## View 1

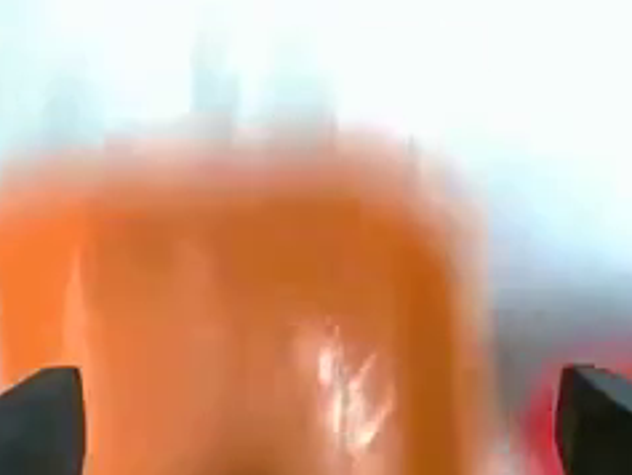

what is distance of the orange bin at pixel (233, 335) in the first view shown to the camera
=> Somewhere near 12 inches.
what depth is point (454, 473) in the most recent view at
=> 12 inches.
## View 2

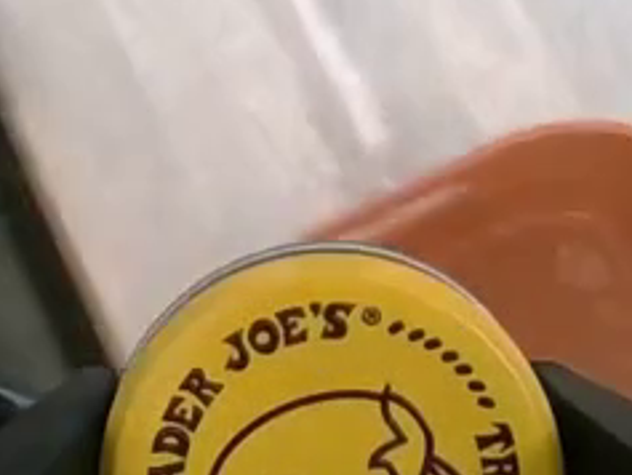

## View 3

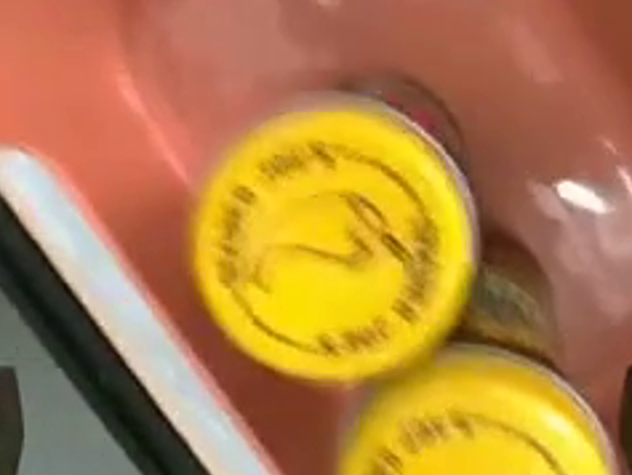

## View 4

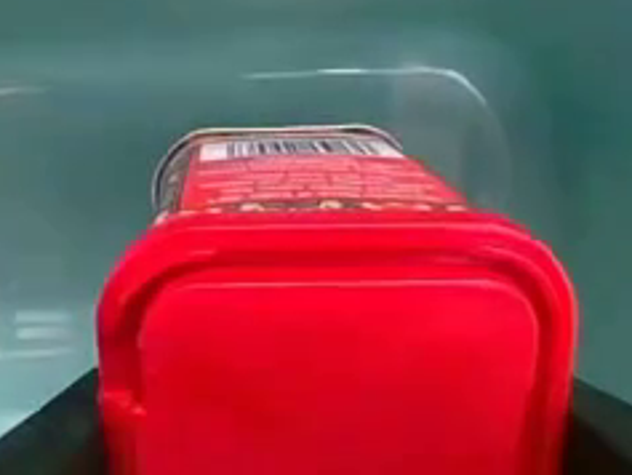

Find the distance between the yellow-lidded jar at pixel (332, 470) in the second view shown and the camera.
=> I'd estimate 3 inches.
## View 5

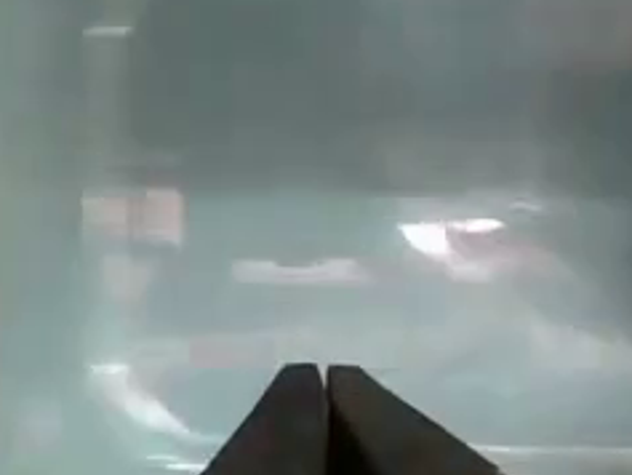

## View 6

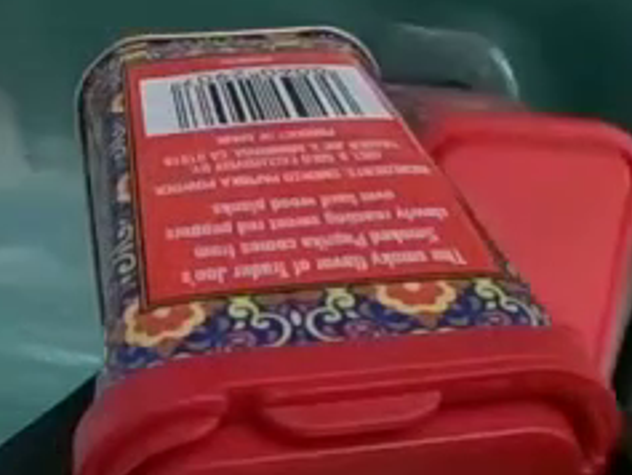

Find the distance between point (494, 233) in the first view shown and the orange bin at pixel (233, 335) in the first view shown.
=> Just about 4 inches.
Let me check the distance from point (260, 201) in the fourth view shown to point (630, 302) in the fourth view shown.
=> It's about 4 inches.
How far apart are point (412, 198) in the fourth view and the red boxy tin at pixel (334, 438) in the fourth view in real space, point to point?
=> Looks like 1 inch.
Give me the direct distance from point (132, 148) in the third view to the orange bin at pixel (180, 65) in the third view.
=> That's roughly 1 inch.
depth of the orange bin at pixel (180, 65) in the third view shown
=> Depth: 10 inches.
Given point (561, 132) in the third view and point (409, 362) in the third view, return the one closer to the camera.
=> The nearer one is point (409, 362) in the third view.
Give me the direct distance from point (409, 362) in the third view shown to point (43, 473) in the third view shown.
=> That's roughly 47 inches.
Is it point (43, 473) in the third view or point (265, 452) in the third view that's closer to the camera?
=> I'd say point (265, 452) in the third view.
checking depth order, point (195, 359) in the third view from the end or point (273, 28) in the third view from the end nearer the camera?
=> point (195, 359) in the third view from the end
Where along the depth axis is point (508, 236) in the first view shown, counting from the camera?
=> It's roughly 12 inches from the lens.
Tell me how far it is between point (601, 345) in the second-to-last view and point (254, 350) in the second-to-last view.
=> That's roughly 3 inches.
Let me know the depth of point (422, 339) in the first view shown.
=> Depth: 12 inches.
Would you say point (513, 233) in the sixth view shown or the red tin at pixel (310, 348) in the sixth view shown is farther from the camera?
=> Point (513, 233) in the sixth view shown lies farther out.
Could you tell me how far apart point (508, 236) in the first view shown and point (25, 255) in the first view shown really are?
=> ~7 inches
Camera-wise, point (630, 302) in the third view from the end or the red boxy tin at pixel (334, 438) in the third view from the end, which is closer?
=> The red boxy tin at pixel (334, 438) in the third view from the end, I think.
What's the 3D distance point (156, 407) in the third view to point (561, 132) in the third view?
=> Close to 6 inches.
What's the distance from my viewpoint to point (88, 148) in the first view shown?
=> Maybe 12 inches.
